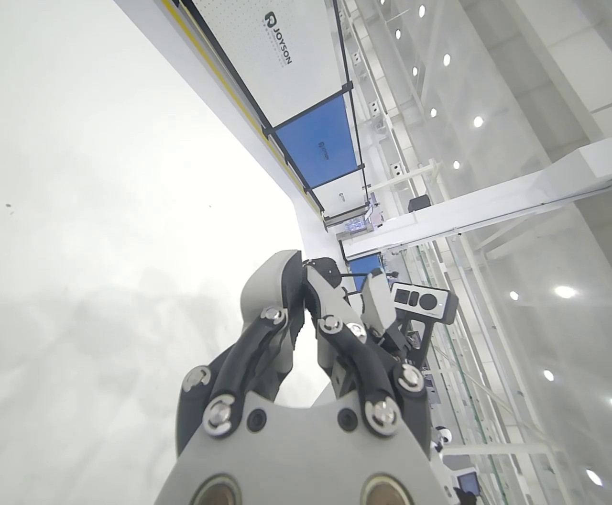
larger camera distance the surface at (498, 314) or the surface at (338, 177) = the surface at (498, 314)
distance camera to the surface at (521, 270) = 3.1 metres
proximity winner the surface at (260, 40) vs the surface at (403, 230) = the surface at (260, 40)
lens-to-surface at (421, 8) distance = 3.5 metres
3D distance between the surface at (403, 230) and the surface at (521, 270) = 1.8 metres
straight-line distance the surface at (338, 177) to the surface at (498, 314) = 3.7 metres
